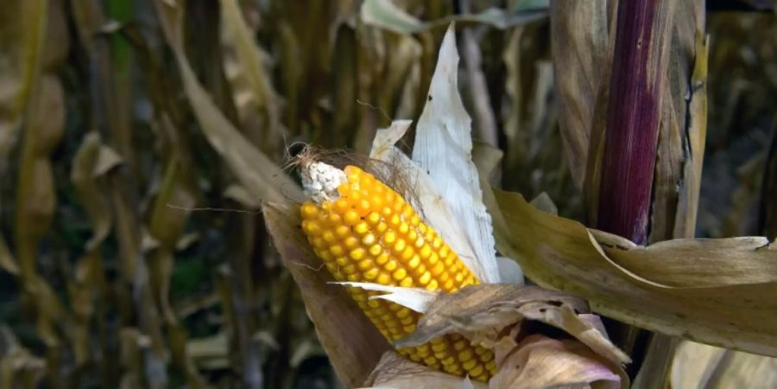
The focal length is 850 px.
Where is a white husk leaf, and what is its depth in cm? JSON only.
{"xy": [456, 161], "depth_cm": 40.0}
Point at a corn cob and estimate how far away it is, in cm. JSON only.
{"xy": [391, 260], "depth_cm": 35.3}
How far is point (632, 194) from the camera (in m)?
0.355
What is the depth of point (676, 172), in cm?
36.7
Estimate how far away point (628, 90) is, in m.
0.345
